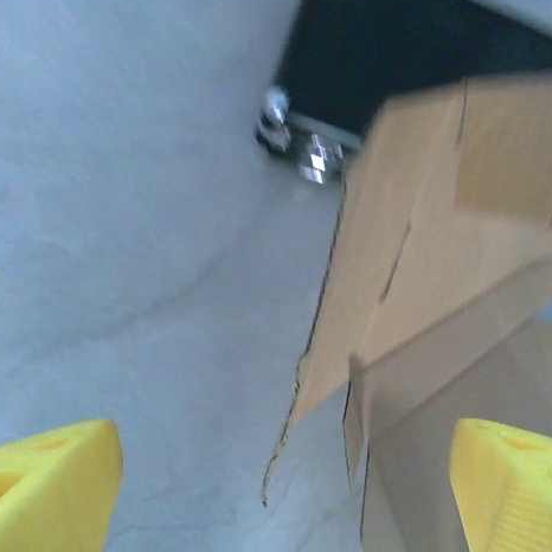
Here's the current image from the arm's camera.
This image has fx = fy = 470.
Q: Moving sideways, through which edge could the black case @ column 366, row 43 leave the frame after the shorter trip: left or right?
A: right
Q: To slide the cardboard @ column 530, row 385 toward the centre of the photo, which side of it should I push, right or left?
A: right
